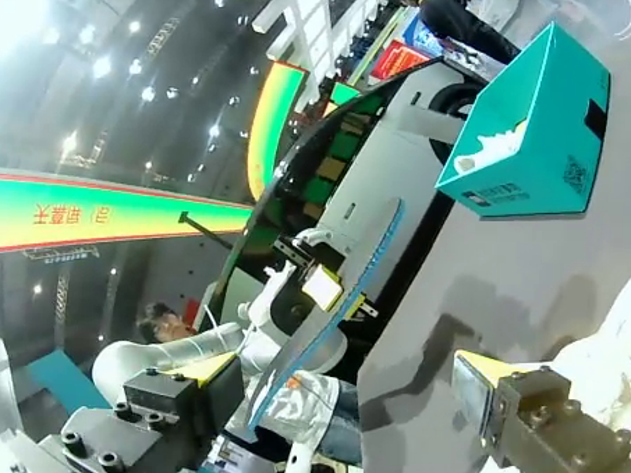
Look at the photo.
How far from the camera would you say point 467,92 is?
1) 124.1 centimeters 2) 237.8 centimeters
2) 237.8 centimeters
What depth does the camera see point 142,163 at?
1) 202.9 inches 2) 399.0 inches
1) 202.9 inches
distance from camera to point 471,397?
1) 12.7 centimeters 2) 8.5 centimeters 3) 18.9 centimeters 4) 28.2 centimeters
2) 8.5 centimeters
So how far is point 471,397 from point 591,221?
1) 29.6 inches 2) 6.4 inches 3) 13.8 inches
3) 13.8 inches
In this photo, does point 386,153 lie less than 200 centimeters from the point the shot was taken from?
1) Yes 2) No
2) No
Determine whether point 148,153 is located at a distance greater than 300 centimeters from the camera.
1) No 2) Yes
2) Yes
